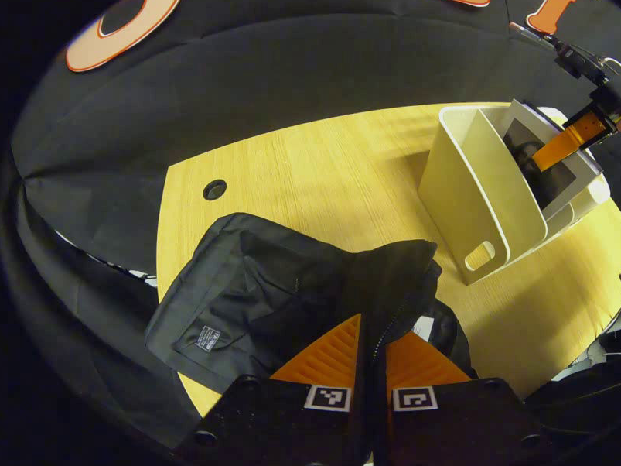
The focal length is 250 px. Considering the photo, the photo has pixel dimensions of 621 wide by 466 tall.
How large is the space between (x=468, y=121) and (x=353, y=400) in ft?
1.342

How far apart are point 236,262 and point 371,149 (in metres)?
0.376

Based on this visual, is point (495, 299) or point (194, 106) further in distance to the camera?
point (194, 106)

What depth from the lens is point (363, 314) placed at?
0.445 feet

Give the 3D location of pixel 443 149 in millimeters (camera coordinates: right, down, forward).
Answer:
(178, -133, 286)

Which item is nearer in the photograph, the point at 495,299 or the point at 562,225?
the point at 562,225

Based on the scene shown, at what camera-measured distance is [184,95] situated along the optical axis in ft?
1.224

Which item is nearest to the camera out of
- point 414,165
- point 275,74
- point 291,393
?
point 291,393

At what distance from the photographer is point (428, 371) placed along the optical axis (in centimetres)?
7.8

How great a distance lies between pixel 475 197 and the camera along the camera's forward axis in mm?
248

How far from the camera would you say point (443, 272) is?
34.7 cm

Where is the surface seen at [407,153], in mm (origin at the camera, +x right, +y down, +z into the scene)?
(201, -194, 474)

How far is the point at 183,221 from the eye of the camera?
1.598ft

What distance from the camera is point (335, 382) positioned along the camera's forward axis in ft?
0.257

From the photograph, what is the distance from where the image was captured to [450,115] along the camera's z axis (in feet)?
0.905

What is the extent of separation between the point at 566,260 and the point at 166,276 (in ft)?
2.639

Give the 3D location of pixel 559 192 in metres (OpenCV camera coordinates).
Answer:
(0.324, -0.060, 0.198)

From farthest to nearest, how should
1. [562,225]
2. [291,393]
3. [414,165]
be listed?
[414,165] > [562,225] > [291,393]

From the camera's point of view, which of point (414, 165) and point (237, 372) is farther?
point (414, 165)

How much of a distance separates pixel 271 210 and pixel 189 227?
184 mm

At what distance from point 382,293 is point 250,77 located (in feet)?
1.547

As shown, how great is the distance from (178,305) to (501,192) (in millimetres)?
524

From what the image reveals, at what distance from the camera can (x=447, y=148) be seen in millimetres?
276
